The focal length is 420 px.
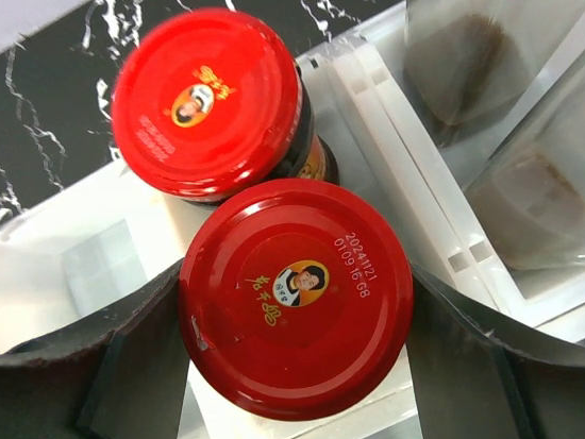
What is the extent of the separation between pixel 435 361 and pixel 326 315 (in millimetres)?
30

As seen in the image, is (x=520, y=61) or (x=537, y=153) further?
(x=520, y=61)

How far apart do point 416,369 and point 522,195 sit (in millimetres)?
76

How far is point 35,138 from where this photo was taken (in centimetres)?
31.9

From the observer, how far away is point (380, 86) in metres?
0.186

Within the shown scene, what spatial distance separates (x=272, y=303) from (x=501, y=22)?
4.58 inches

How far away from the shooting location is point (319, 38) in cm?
28.2

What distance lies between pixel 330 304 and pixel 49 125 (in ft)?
0.980

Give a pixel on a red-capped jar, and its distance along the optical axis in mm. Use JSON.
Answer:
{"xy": [296, 298], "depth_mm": 113}

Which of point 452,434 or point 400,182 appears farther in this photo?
point 400,182

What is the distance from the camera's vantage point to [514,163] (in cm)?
13.5

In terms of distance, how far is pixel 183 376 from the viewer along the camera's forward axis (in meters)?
0.117

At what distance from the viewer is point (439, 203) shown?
0.565 ft

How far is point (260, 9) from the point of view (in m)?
0.295

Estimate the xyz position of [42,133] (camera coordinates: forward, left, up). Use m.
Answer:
(0.319, 0.189, 0.065)

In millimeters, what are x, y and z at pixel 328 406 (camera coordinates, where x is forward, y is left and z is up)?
(108, -9, -49)

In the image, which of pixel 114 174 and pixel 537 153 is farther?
pixel 114 174

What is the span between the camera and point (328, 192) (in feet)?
0.380
